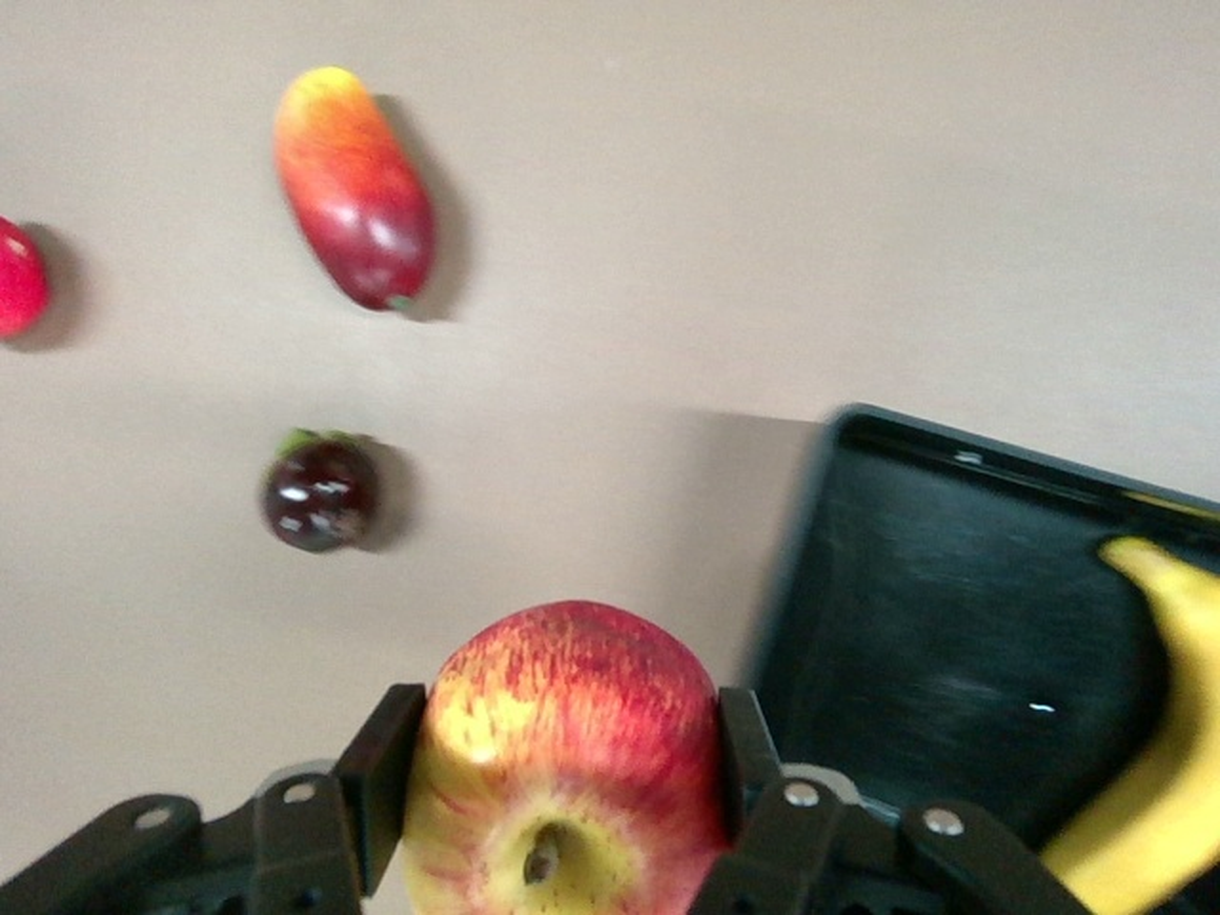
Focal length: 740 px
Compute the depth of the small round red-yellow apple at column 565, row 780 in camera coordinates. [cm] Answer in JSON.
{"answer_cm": 13.0}

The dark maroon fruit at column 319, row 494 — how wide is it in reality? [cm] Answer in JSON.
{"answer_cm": 5.4}

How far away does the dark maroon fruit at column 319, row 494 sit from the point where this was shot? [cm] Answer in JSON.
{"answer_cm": 36.5}

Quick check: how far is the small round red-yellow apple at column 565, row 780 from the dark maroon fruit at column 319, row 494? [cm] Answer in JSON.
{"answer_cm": 27.6}

